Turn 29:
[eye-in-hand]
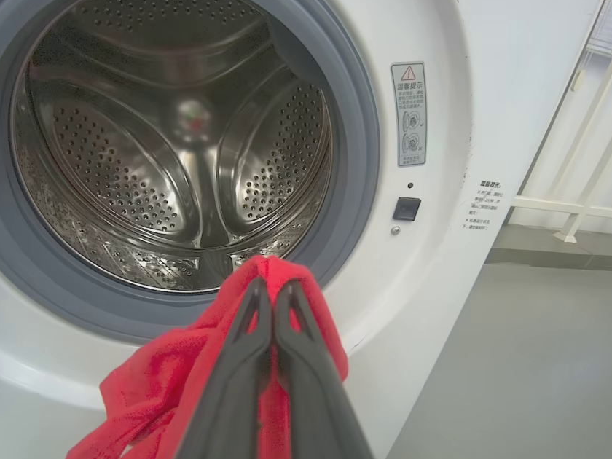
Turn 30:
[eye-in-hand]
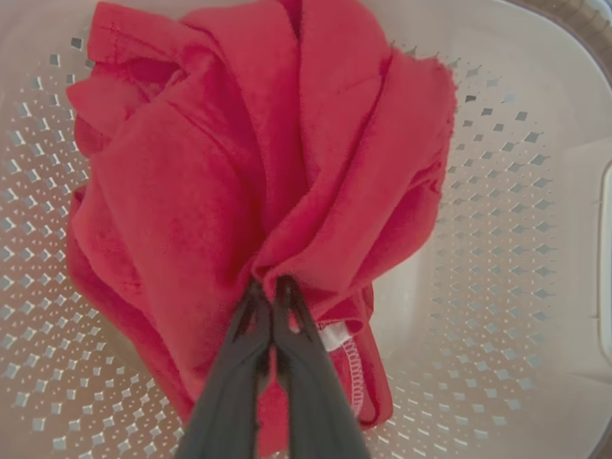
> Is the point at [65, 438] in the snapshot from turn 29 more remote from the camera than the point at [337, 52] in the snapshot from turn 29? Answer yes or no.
yes
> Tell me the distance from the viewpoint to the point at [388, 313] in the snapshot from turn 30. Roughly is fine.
253 millimeters
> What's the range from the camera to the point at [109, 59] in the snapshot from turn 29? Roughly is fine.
494 millimeters
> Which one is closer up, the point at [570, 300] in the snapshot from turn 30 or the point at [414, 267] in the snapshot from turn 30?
the point at [570, 300] in the snapshot from turn 30
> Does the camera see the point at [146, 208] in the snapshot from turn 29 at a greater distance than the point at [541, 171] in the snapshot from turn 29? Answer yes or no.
no
